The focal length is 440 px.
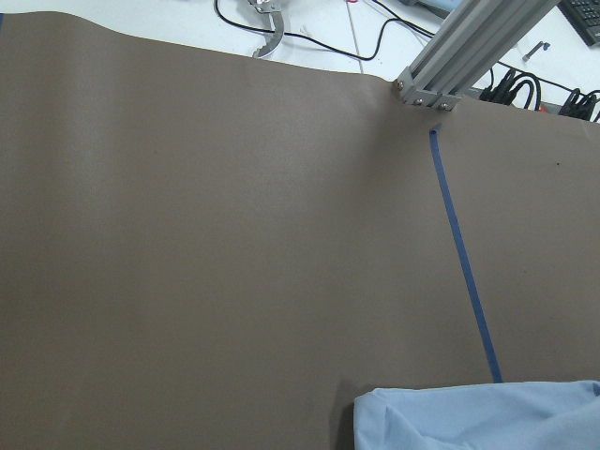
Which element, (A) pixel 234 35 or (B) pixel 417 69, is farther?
(A) pixel 234 35

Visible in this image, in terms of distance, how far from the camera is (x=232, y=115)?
0.381 m

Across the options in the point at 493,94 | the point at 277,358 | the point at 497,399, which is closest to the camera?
the point at 277,358

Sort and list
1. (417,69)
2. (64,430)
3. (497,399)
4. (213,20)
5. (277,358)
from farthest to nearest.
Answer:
(213,20) → (417,69) → (497,399) → (277,358) → (64,430)

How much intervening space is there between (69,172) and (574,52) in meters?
0.962

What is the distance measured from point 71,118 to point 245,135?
5.28 inches

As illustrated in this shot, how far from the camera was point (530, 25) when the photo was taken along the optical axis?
383 mm

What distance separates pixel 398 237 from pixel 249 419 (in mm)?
200

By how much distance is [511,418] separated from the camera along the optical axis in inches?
13.85

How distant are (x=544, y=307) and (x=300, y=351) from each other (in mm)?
259

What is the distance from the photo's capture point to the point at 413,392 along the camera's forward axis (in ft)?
1.079

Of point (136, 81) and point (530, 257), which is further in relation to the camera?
point (530, 257)

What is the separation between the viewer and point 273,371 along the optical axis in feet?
0.999

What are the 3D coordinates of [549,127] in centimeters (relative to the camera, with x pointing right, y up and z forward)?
(31.6, 12.7, 55.2)

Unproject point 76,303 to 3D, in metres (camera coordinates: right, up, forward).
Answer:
(-0.143, -0.048, 0.278)

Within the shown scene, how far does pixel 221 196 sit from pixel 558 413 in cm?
33.8

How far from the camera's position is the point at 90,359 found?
0.268 metres

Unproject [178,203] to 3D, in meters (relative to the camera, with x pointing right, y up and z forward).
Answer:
(-0.092, 0.018, 0.330)

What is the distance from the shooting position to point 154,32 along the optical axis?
20.45 inches

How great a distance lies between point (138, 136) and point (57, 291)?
132 millimetres

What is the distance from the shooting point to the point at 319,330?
329mm

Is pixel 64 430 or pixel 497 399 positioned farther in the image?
pixel 497 399

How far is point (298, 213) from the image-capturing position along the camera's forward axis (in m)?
0.366
